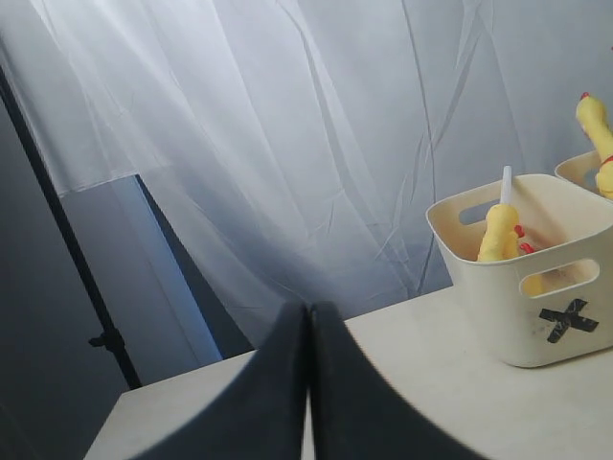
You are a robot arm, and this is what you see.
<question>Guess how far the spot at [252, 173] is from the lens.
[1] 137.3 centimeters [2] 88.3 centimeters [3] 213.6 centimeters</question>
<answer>2</answer>
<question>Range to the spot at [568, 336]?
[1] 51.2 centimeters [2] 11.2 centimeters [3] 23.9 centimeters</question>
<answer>1</answer>
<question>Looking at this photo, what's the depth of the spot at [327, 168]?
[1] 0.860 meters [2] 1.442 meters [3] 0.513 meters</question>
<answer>1</answer>
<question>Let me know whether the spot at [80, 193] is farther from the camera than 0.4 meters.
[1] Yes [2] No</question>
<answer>1</answer>
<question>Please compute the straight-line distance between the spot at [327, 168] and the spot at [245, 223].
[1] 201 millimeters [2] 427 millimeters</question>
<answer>1</answer>
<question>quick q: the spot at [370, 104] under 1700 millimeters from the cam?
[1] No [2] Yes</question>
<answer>2</answer>
